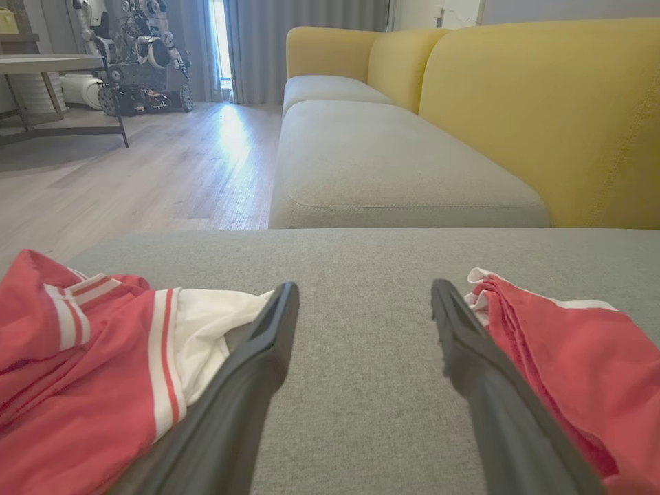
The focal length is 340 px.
<question>quick check: the pale wooden floor seen at (129, 166) or pixel (422, 67) closer to cam?
A. pixel (422, 67) B. the pale wooden floor seen at (129, 166)</question>
<answer>A</answer>
<question>what is distance of pixel (290, 87) to the camera
A. 47cm B. 100cm C. 211cm</question>
<answer>C</answer>
<question>Depth of pixel (392, 26) from the viewer?
A. 201cm B. 297cm</question>
<answer>B</answer>
<question>whether pixel (602, 54) is farther from the viewer than pixel (182, 338)
A. No B. Yes</question>
<answer>B</answer>
<question>between pixel (559, 320) and pixel (267, 77) which is further from camera
A. pixel (559, 320) B. pixel (267, 77)</question>
<answer>B</answer>
<question>Let me check the distance from the pale wooden floor seen at (129, 166) to pixel (422, 67).
A. 250cm B. 150cm</question>
<answer>B</answer>
